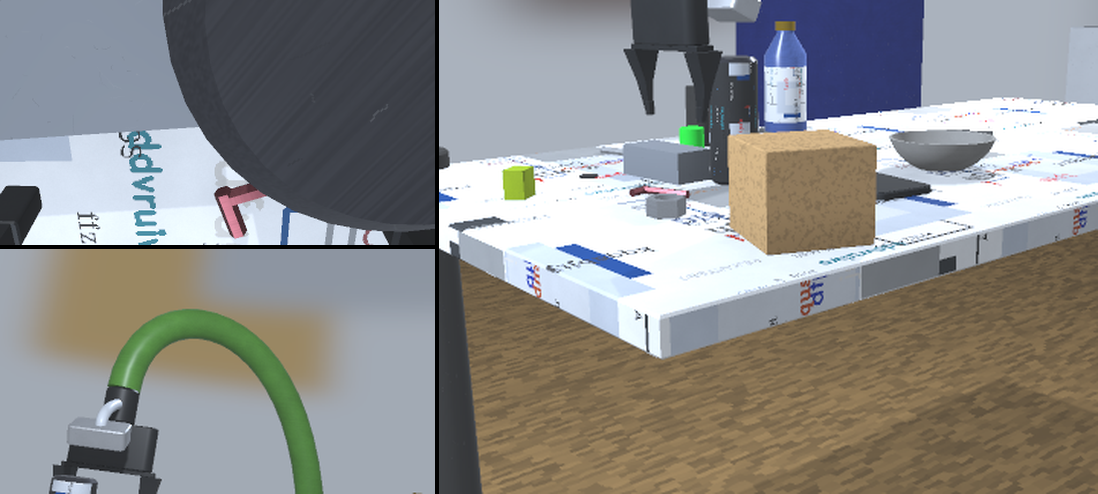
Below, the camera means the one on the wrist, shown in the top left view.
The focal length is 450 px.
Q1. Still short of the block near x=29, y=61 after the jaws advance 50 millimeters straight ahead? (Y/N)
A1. N

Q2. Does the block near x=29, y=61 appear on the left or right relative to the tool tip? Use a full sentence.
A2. The block near x=29, y=61 lies to the gripper's left.

